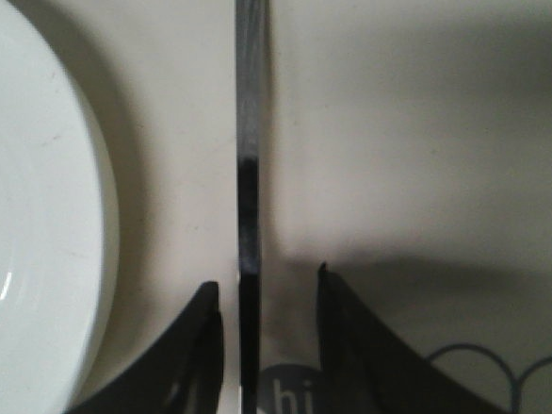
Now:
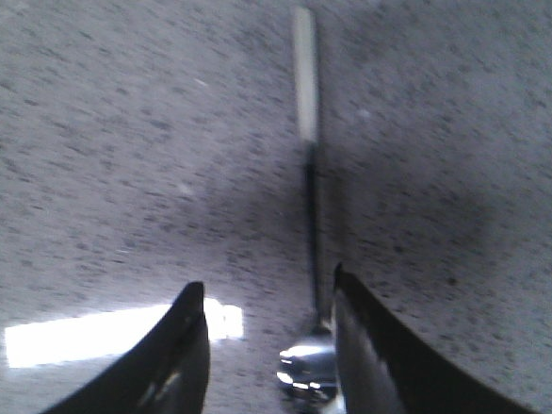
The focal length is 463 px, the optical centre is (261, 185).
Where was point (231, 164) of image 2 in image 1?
out of view
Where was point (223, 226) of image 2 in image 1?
out of view
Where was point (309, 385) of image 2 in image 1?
out of view
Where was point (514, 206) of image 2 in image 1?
out of view
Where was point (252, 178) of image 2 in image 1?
out of view
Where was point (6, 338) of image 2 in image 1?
out of view
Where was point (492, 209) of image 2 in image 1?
out of view
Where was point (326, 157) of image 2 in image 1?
out of view
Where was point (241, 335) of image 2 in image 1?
out of view
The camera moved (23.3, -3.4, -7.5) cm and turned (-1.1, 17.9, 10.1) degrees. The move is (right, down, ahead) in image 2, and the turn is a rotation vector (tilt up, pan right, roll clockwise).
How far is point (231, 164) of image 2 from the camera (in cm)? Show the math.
Match in image 1: out of view, so can't triangulate
Estimated depth ≈ 20.7 cm
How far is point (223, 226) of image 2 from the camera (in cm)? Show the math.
Match in image 1: out of view, so can't triangulate
Estimated depth ≈ 20.6 cm
